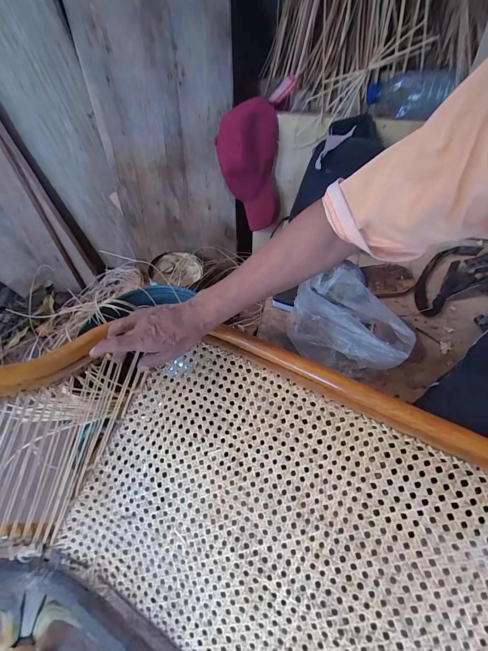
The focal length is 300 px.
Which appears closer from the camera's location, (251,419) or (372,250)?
(372,250)

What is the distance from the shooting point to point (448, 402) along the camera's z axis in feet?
1.278

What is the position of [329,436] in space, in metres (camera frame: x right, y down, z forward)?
(0.111, 0.144, 0.392)

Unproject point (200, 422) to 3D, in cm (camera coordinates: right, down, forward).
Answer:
(-6.3, 13.9, 43.4)

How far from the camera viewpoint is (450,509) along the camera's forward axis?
338 mm

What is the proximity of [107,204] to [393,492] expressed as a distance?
109.8 centimetres

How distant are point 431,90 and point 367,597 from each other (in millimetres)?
804

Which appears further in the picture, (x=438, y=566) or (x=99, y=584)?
(x=99, y=584)

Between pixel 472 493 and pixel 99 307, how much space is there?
2.186ft

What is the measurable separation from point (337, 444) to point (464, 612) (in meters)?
0.196

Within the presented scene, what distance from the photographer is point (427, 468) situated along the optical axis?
0.355 metres

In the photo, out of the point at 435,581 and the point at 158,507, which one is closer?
the point at 435,581

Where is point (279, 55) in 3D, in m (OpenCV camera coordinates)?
(0.085, -0.651, 0.726)

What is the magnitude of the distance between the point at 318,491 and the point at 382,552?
0.294 feet

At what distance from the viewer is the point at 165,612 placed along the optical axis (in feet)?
1.266

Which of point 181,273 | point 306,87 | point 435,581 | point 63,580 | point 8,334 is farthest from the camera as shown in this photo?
point 8,334

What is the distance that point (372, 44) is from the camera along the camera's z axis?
1.947ft

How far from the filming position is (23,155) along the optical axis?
94.3cm

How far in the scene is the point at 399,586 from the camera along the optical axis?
332 mm

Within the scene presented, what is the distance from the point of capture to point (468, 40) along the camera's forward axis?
531mm

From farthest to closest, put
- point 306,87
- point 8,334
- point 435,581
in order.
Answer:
point 8,334 > point 306,87 > point 435,581

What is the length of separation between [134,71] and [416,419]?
2.972 ft

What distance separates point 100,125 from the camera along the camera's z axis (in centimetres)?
81.7
